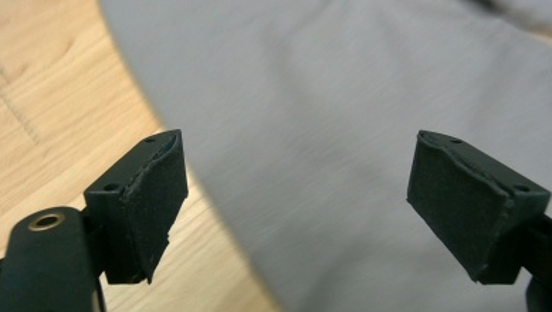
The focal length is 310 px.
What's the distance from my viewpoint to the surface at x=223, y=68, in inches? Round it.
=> The camera is 8 in from the surface at x=223, y=68.
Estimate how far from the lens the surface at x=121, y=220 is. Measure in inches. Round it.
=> Approximately 3 in.
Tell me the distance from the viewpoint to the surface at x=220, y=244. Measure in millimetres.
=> Around 141 mm.
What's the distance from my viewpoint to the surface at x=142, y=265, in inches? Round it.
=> About 3 in.
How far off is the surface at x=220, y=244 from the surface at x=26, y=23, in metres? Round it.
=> About 0.23 m, straight-line.
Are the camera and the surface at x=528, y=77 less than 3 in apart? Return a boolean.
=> False
